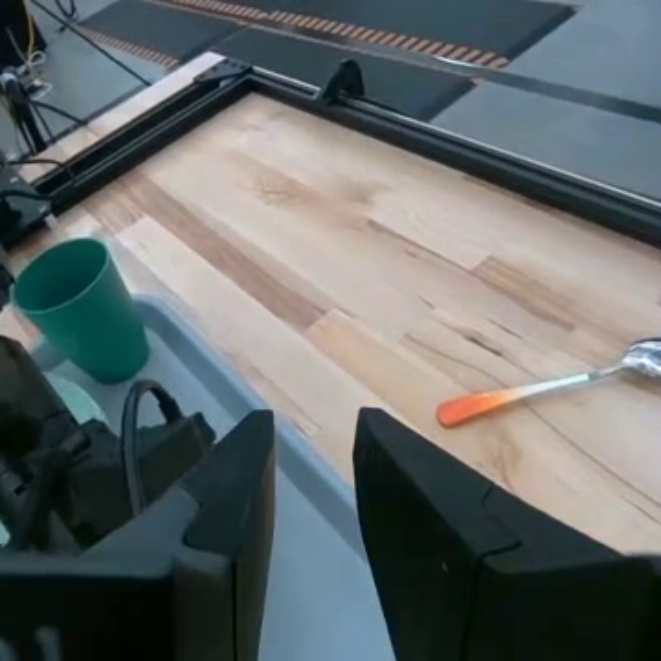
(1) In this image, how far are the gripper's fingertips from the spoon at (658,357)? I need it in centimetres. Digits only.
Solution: 35.7
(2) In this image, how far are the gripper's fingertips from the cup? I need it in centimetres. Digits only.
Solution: 42.0
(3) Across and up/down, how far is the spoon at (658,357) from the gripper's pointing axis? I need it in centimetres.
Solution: right by 24.1, down by 8.9
